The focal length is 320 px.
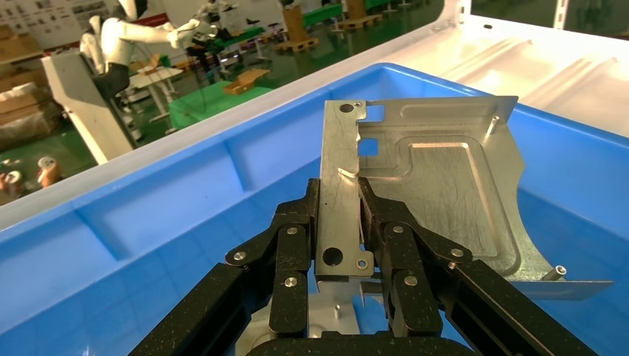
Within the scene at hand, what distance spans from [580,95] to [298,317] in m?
0.495

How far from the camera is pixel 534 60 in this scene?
486 mm

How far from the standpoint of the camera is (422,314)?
8.3cm

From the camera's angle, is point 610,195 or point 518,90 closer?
point 610,195

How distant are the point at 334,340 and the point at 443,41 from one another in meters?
0.616

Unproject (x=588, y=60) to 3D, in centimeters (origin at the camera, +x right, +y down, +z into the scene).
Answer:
(39.3, -17.5, 46.0)

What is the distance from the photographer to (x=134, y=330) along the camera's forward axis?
0.772 ft

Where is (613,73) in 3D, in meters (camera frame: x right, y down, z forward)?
(0.397, -0.145, 0.428)

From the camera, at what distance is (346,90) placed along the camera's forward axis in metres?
0.336

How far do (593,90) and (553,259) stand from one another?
307mm

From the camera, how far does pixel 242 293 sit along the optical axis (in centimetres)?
10.2

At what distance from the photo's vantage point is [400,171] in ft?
0.659

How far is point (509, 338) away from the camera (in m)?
0.082

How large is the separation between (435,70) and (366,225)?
0.438 metres

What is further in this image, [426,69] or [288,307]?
[426,69]

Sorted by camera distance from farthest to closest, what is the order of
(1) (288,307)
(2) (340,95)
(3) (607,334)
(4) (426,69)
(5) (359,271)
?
(4) (426,69), (2) (340,95), (3) (607,334), (5) (359,271), (1) (288,307)

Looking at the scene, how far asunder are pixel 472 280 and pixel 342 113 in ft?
0.408

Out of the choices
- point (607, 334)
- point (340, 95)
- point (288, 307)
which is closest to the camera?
point (288, 307)

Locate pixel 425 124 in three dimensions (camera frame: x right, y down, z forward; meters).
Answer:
(0.072, -0.038, 0.211)

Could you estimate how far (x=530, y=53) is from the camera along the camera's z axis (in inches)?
19.77

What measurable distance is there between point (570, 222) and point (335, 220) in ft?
0.738

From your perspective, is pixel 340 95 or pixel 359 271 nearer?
pixel 359 271

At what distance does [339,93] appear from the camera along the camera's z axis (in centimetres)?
33.2
